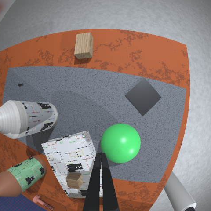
**Question:** The block at pixel 84,46 and the bottle at pixel 21,118: which one is nearer to the camera? Answer in JSON.
**Answer:** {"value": "bottle"}

**Question:** Give the depth of the spot at pixel 77,165 relative to the camera. Use millimeters. A rough figure will do. Answer in JSON.
**Answer:** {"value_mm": 196}

**Question:** Where along the depth axis is the tile at pixel 143,96, counting from the camera (millimeters)? A rough figure will do. Answer in JSON.
**Answer:** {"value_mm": 212}

**Question:** What's the z-distance of the book at pixel 72,161 from the camera (millimeters)? A rough figure will do. Answer in JSON.
**Answer:** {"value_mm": 197}

